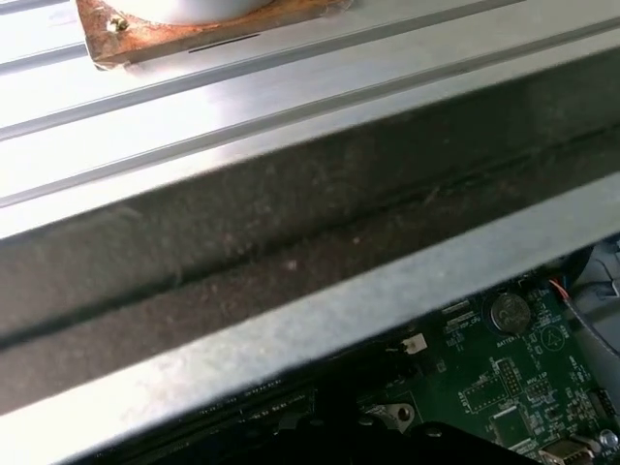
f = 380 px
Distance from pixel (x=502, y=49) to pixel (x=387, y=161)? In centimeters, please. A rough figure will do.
Around 28 centimeters.
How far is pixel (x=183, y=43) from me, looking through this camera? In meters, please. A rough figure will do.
Around 0.23 meters.
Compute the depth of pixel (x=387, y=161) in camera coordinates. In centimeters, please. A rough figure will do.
Around 4 centimeters.
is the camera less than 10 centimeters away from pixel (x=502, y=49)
No.
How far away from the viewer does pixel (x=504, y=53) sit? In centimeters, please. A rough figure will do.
Around 25 centimeters.
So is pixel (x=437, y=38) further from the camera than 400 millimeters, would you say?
No.
